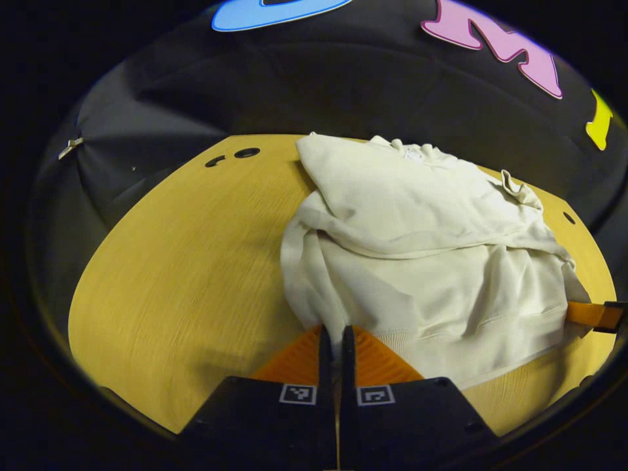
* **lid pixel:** Not visible
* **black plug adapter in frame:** Nope
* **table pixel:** (184, 261)
